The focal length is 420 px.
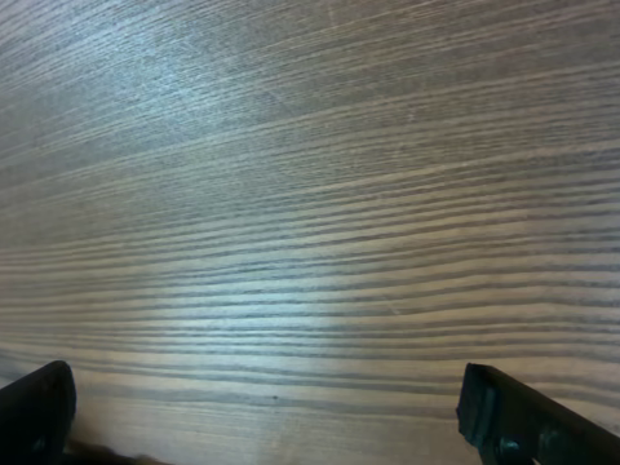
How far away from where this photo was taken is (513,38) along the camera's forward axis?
16.1 centimetres

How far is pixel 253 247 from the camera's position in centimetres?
23.4

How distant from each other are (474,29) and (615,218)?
9.4 centimetres

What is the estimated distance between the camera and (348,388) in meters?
0.26

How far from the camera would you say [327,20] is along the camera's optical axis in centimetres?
17.6

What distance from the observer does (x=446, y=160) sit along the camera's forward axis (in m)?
0.19

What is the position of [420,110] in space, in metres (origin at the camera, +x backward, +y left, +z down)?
(-0.181, -0.046, -0.051)

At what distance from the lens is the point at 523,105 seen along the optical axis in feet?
0.56

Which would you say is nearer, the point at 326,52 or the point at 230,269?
the point at 326,52

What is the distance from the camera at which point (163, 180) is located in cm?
23.4

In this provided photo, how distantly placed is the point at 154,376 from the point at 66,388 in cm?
24.6

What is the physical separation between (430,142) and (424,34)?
43 millimetres

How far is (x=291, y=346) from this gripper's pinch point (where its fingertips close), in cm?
16.5

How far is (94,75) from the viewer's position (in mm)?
219

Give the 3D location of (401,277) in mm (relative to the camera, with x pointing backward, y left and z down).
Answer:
(-215, -45, 22)

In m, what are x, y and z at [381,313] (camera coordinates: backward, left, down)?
(-0.227, -0.038, 0.043)

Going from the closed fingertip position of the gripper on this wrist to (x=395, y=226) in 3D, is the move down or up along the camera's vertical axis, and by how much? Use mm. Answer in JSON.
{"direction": "up", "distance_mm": 37}

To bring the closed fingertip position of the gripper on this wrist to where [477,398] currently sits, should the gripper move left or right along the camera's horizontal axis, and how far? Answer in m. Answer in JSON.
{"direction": "right", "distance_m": 0.045}

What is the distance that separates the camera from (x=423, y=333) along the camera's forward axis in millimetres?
225

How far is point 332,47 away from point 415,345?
0.510 feet

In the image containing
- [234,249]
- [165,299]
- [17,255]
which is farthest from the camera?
[17,255]

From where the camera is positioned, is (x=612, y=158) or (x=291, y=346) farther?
(x=291, y=346)

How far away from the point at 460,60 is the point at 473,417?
0.436ft

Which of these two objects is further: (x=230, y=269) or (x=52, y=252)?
(x=52, y=252)

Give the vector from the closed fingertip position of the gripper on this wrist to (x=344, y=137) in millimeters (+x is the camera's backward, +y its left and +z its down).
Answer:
(-100, -24, -78)

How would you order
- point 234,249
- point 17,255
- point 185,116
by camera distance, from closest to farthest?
point 185,116, point 234,249, point 17,255

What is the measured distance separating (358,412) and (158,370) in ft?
0.49
